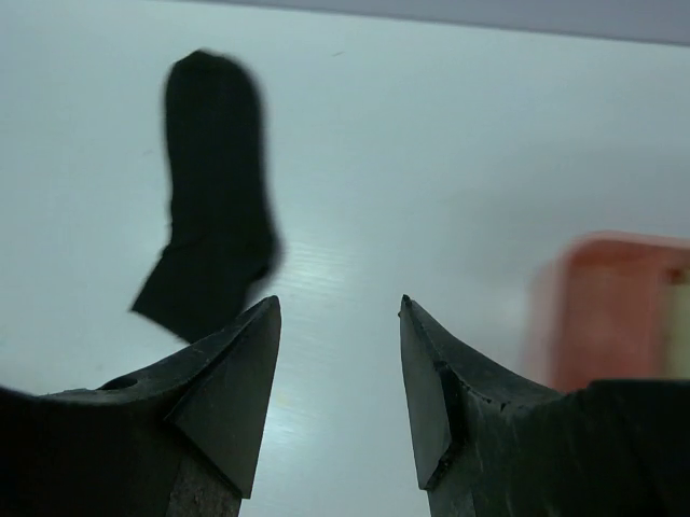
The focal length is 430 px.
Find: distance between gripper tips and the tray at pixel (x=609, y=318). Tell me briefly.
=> The tray at pixel (x=609, y=318) is 24.6 cm away.
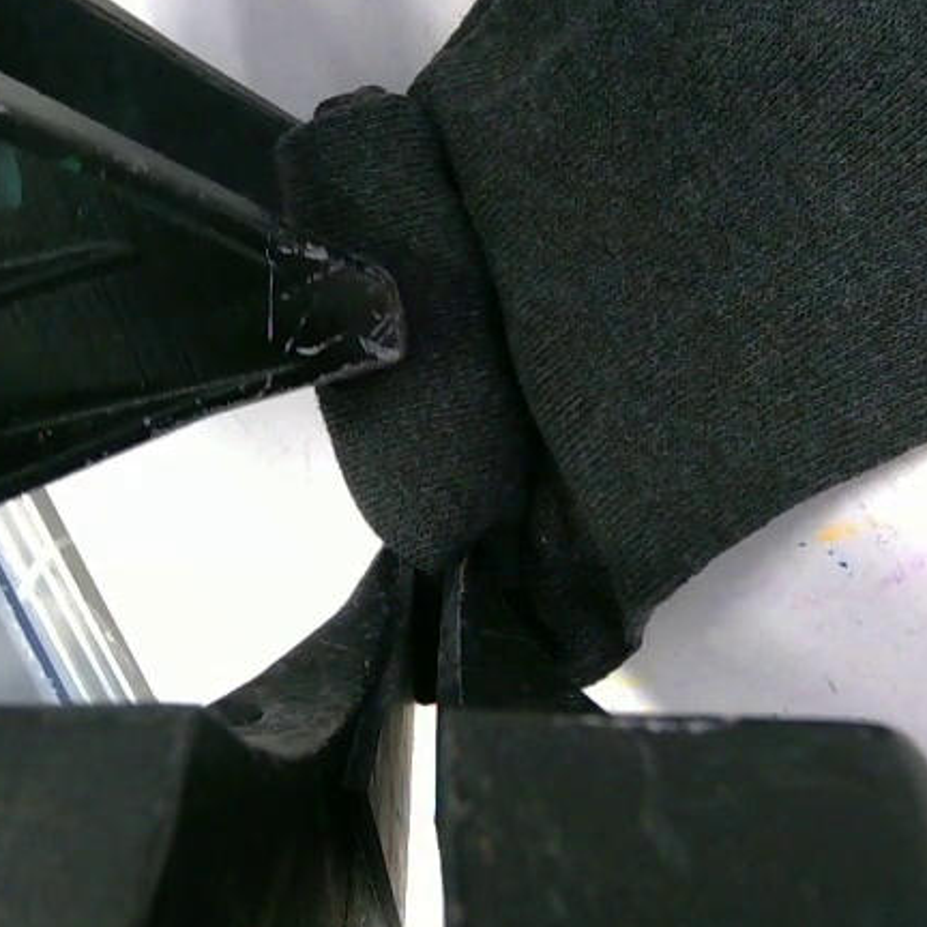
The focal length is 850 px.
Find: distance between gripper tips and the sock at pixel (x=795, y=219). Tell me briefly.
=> The sock at pixel (x=795, y=219) is 8.0 cm away.
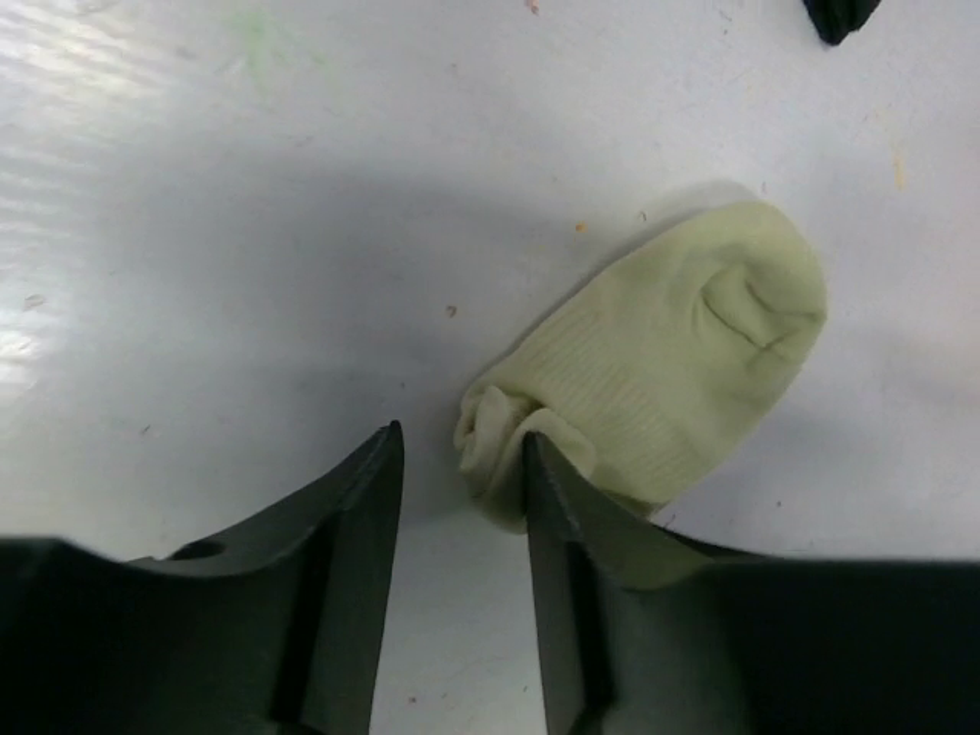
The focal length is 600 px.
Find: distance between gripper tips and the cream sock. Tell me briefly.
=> The cream sock is 6.5 cm away.
